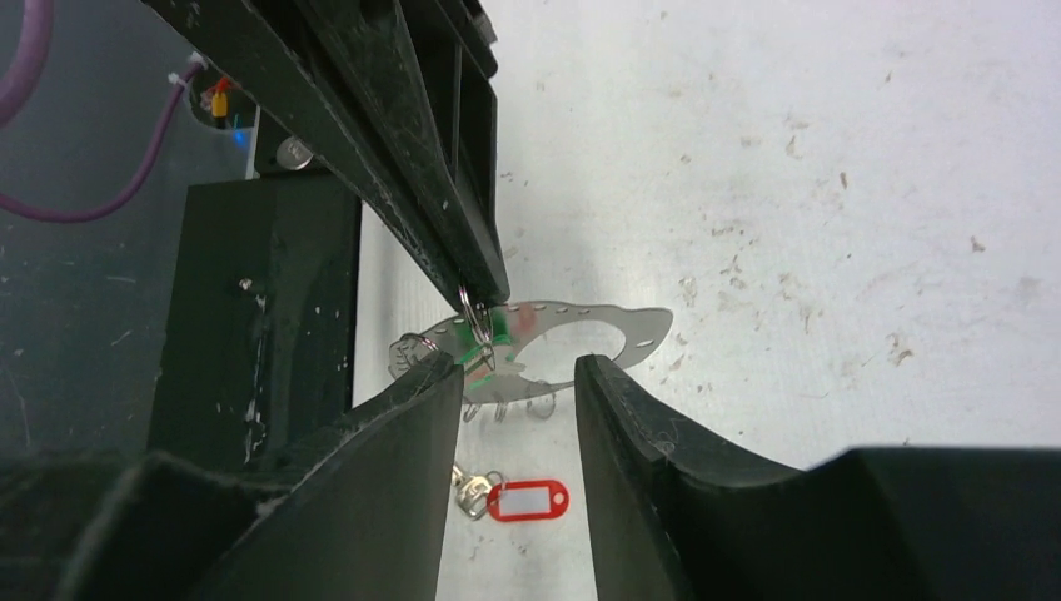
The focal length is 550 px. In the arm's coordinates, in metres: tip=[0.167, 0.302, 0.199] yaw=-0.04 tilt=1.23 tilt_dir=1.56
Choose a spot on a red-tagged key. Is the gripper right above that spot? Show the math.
Red-tagged key: pixel (532, 500)
Going straight down, the gripper lands at: (550, 440)
Error right in the image ≈ -0.012 m
Error up in the image ≈ -0.034 m
Image right, in the arm's axes = (cos(yaw), sin(yaw)) = (cos(-0.04), sin(-0.04)) = (0.999, -0.040)
Image up, in the arm's axes = (-sin(yaw), cos(yaw)) = (0.040, 0.999)
Move = error right · image right + error up · image up = -0.012 · (0.999, -0.040) + (-0.034) · (0.040, 0.999) = (-0.013, -0.033) m
Goal = tip + move = (0.167, 0.302) + (-0.013, -0.033) = (0.154, 0.269) m
Length of the move = √((-0.013)² + (-0.033)²) = 0.035 m
Lined up (within 0.02 m)? 0.035 ≥ 0.02, so no
